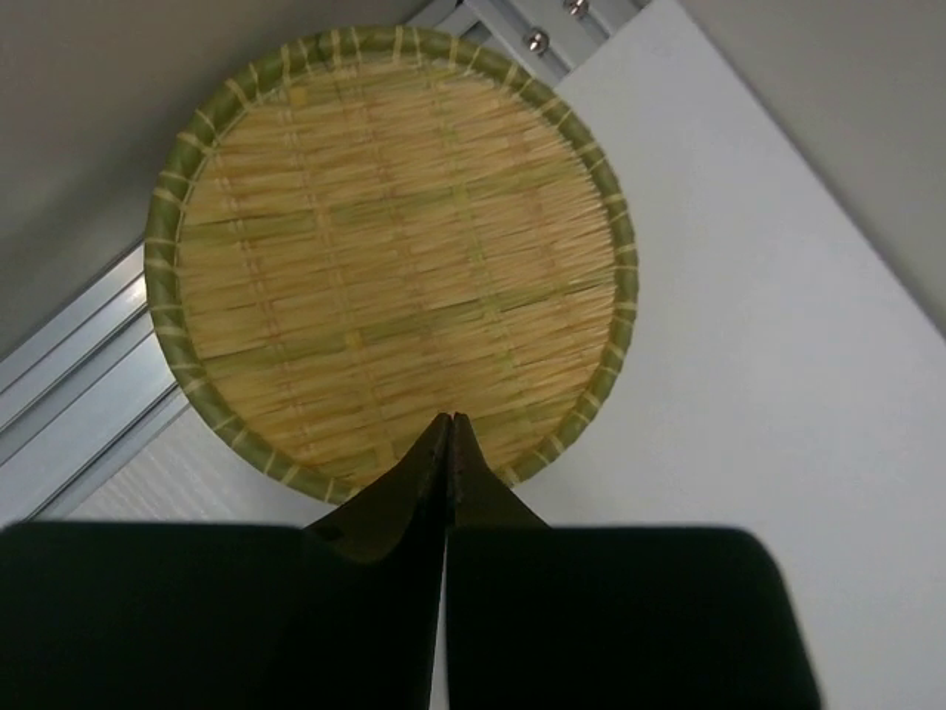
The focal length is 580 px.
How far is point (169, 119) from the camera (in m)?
0.205
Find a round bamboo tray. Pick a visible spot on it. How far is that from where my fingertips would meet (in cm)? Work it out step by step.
Where the fingertips would meet: at (449, 425), depth ≈ 14.9 cm
Round bamboo tray: at (389, 235), depth ≈ 21.3 cm
Forward = object depth - fingertip depth = 21.3 - 14.9 = 6.4 cm
Right of the fingertips ≈ -2.5 cm
Down from the fingertips ≈ -6.2 cm
Distance = sqrt(forward^2 + right^2 + down^2) = sqrt(6.4^2 + (-2.5)^2 + (-6.2)^2) = 9.3 cm
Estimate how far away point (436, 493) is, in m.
0.093
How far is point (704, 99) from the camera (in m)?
0.268
